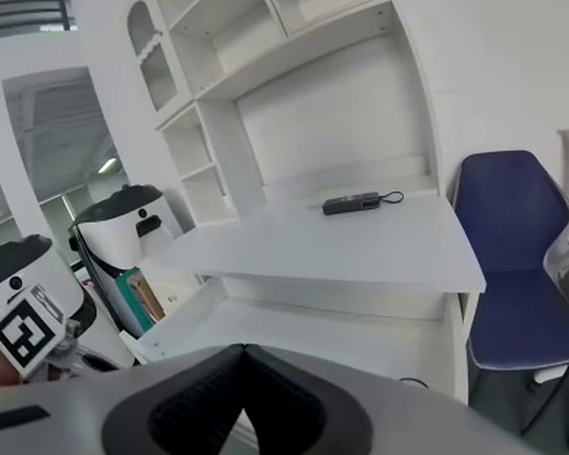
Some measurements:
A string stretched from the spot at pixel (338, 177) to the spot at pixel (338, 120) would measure 21.6 cm.
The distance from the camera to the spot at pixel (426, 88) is 45.2 cm.
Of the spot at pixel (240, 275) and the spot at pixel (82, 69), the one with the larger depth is the spot at pixel (82, 69).
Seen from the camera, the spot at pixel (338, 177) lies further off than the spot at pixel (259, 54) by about 30.1 cm.
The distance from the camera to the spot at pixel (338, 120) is 78.9 cm.
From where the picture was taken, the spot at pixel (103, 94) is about 131.3 cm away.
